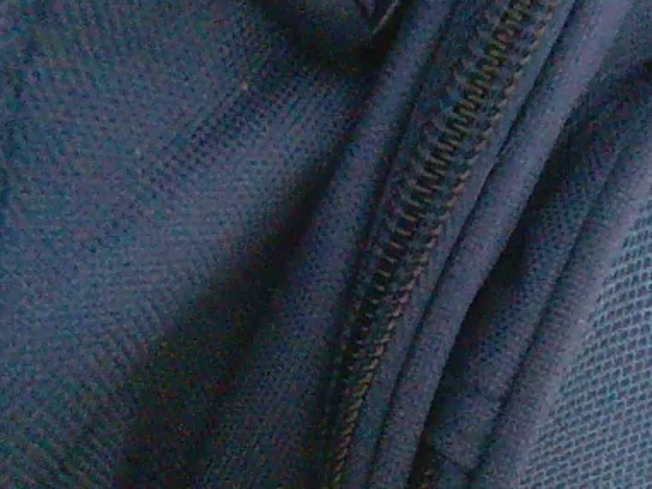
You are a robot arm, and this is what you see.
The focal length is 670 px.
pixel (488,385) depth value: 2.9 inches.
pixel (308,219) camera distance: 3.2 inches.
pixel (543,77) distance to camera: 2.8 inches.
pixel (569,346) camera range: 2.8 inches.
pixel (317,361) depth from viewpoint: 3.4 inches.
